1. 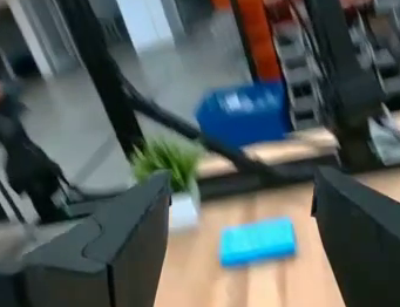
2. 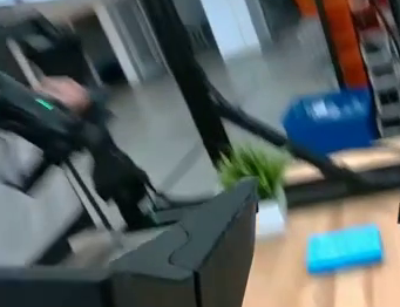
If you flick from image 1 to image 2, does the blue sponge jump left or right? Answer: Right.
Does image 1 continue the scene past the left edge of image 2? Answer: No.
